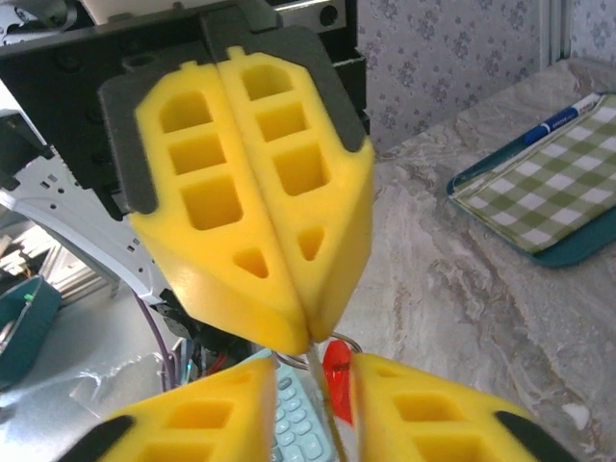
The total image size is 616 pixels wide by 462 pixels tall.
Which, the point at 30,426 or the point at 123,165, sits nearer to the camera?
the point at 123,165

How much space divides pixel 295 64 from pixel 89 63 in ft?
0.178

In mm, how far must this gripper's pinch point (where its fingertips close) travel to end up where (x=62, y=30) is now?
191

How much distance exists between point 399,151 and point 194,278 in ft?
2.279

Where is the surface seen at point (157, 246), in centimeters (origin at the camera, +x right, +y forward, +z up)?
(-2.9, 7.1, -0.3)

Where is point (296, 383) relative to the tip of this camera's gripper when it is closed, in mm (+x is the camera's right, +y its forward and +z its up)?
(-16, 348, -144)

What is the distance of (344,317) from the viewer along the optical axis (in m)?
0.507

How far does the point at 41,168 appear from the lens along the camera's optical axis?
38.1 centimetres

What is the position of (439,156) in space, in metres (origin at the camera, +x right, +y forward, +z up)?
(0.229, 0.660, 0.132)

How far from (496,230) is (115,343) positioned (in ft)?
2.118

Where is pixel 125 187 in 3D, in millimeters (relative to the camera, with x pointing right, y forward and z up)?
(-36, 74, 9)

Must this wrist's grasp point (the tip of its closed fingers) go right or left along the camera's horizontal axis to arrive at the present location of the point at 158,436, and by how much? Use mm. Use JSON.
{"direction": "left", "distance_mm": 25}

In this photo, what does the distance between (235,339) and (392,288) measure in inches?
9.21

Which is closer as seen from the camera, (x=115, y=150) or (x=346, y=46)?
(x=115, y=150)

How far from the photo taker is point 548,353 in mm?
374

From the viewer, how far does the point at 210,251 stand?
0.224ft

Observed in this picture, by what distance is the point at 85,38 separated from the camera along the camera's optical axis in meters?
0.093

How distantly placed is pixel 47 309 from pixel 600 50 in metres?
1.193

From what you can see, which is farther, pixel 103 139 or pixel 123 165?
pixel 103 139

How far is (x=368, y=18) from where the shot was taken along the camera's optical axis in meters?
0.648

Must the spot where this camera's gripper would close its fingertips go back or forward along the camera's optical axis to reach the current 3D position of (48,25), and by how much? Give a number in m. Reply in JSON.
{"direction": "forward", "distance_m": 0.080}

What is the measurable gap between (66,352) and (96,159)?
752mm

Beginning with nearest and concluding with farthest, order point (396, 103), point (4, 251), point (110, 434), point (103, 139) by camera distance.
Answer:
point (110, 434) < point (103, 139) < point (396, 103) < point (4, 251)

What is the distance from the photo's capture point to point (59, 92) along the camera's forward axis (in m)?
0.099

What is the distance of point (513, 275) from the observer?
447 mm

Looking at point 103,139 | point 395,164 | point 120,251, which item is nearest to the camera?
point 103,139

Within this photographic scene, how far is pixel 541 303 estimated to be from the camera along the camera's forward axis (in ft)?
1.347
